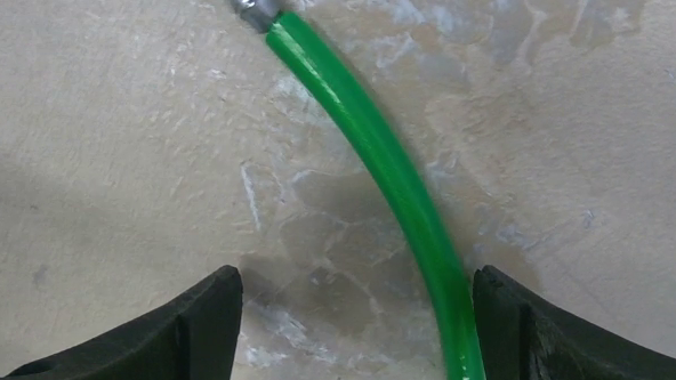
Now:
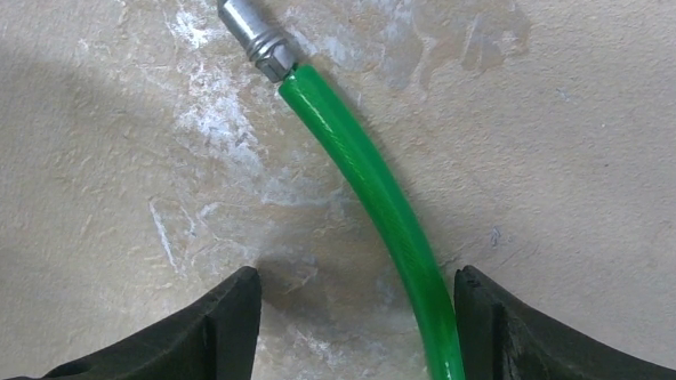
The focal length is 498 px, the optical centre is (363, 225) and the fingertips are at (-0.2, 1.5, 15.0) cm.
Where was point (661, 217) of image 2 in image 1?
out of view
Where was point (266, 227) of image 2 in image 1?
[357, 197]
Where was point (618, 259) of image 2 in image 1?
out of view
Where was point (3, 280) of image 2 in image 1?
[89, 238]
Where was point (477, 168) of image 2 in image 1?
[576, 147]
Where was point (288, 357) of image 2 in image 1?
[367, 331]
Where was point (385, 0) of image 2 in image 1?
out of view
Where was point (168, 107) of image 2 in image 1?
[268, 71]
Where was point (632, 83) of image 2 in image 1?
out of view
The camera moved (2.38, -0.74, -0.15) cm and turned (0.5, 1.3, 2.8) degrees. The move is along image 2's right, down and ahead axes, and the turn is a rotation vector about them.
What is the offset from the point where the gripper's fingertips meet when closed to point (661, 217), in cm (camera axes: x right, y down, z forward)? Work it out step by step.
Match in image 1: out of view, so can't triangulate
Depth ≈ 15.0 cm
Right of the camera = (x - centre x) * depth / focal length = (661 - 363) * 15.0 / 498 = 9.0 cm
Down from the camera = (y - centre y) * depth / focal length = (217 - 225) * 15.0 / 498 = -0.2 cm
From the fingertips = (right, down, depth) - fingertips = (9.0, -0.2, 15.0) - (-0.2, 1.5, 15.0) = (9.2, -1.7, 0.0) cm
Would the fingertips close on that exact spot? no
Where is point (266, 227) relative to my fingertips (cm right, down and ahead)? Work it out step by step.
Match in image 1: (357, 197)
Lens distortion: small
Without the rotation = (357, 197) rotated by (-0.5, -1.3, -2.8) degrees = (344, 202)
Shift in x = 344 - 266 = 78 px
Pixels from centre = 344 - 363 = -19 px
Depth = (focal length * move right - pixels from centre * move ahead) / shift = (498 * 2.38 - (-19) * (-0.15)) / 78 = (1185.24 - 2.85) / 78 = 1182.39 / 78 = 15.2 cm
Right of the camera = (x - centre x) * depth / focal length = (266 - 363) * 15.2 / 498 = -3.0 cm
Down from the camera = (y - centre y) * depth / focal length = (227 - 225) * 15.2 / 498 = 0.1 cm
From the fingertips = (right, down, depth) - fingertips = (-3.0, 0.1, 15.2) - (-0.2, 1.5, 15.0) = (-2.8, -1.4, 0.2) cm
Would the fingertips close on that exact spot? maybe
